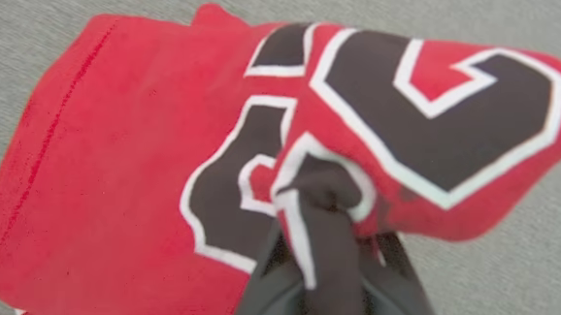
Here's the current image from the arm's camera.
The distance between the lens and the surface at (24, 222) is 22.0 cm.
The camera depth at the surface at (124, 1) is 25.9 cm.
The surface at (96, 150) sits 22.0 cm from the camera.
Straight-line distance, the surface at (316, 311) to the surface at (124, 1): 23.0 cm.
Taking the surface at (316, 311) as the reference, the surface at (260, 142) is farther away by 4.3 cm.
